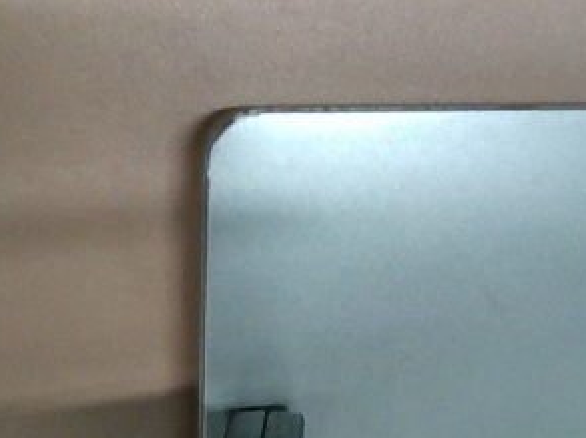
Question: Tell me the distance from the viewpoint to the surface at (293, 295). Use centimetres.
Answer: Its depth is about 15.9cm.

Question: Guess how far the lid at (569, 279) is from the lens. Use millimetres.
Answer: It's about 184mm away.

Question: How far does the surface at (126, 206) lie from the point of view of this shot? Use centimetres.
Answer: Around 14.7cm.

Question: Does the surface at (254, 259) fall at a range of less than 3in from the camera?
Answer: no

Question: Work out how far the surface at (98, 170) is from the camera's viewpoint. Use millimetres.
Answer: About 143mm from the camera.

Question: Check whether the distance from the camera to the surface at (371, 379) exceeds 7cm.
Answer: yes

